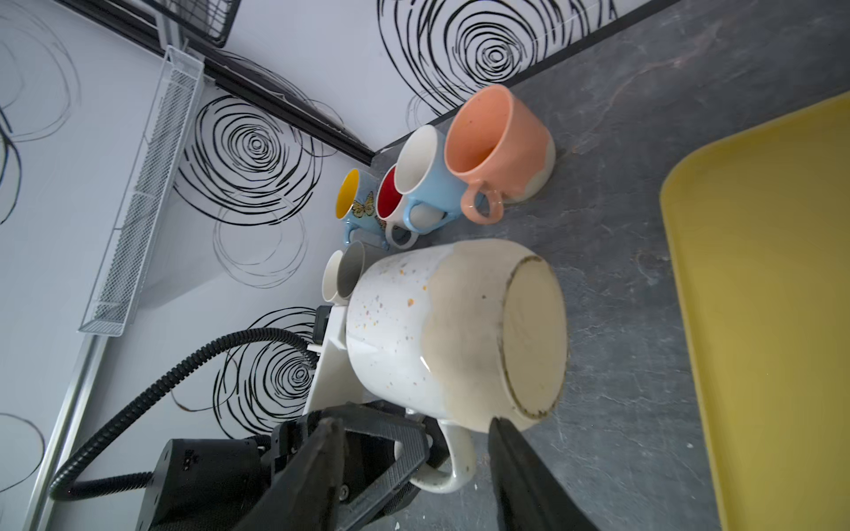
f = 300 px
**lateral offset of the mug at x=500, y=146 from the gripper fingers? In millimeters, please.**
right: 81

**The yellow tray at x=757, y=194: lateral and vertical shift needed to align the TCP? In millimeters, please.**
right: 229 and up: 38

**Looking down the gripper's axis, how far ahead of the tips is the mug at x=500, y=146? In millimeters, please. Digits only.**
223

**Question for the scene: gripper goes 300 millimeters ahead in its facing direction — is the yellow tray at x=757, y=194 still beyond it? Reply YES or NO.**
NO

